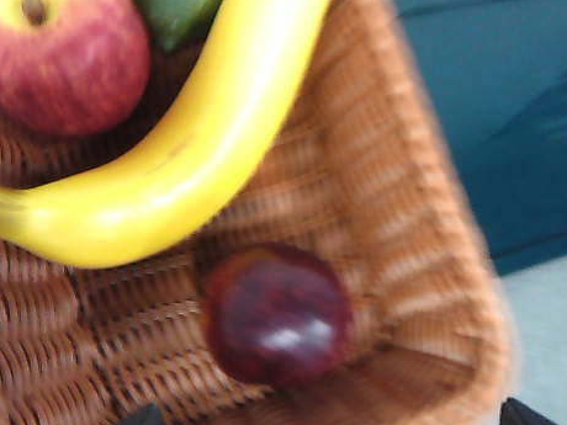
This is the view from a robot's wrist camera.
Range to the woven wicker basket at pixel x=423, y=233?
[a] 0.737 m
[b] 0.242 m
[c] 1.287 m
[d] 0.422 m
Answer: b
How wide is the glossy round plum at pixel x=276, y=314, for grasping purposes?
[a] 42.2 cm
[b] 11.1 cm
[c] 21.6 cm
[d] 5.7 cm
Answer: d
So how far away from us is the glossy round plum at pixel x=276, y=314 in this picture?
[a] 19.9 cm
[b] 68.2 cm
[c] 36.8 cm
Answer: a
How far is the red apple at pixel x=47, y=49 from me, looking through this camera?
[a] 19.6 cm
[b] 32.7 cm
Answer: a
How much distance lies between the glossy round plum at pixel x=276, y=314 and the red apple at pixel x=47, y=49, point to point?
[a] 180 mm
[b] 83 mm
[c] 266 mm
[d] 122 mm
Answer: d
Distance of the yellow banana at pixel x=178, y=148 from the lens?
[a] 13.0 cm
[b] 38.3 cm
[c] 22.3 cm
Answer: c
